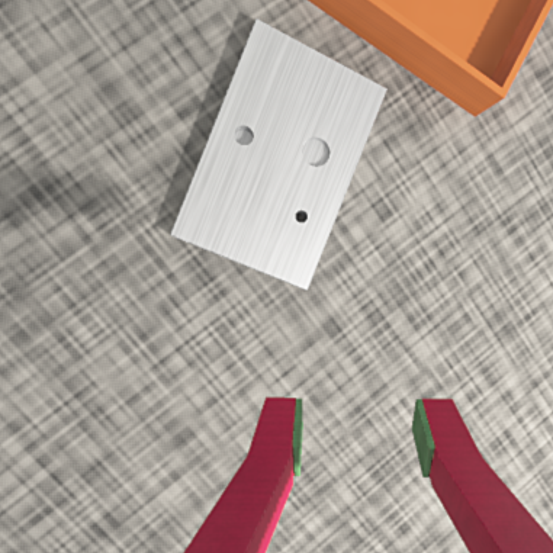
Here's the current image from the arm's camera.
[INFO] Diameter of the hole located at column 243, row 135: 0.010 meters
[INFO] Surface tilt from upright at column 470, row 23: 90 degrees
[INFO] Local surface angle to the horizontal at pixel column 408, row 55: 90 degrees
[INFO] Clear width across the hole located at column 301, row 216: 0.007 meters
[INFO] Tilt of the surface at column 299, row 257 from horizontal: 0 degrees
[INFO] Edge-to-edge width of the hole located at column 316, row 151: 0.016 meters
